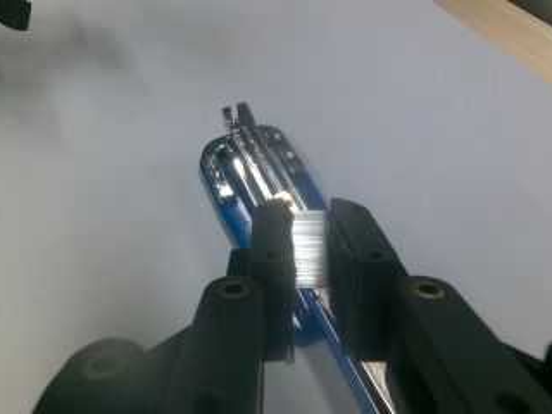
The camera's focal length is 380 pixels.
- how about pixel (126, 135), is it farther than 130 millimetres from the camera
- yes
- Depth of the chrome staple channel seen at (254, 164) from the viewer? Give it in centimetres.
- 20 centimetres
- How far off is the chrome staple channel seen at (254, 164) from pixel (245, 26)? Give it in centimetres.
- 20 centimetres
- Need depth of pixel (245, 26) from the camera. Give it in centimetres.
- 34 centimetres
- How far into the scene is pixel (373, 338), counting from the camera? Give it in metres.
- 0.08 metres
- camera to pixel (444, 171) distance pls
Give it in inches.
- 9 inches
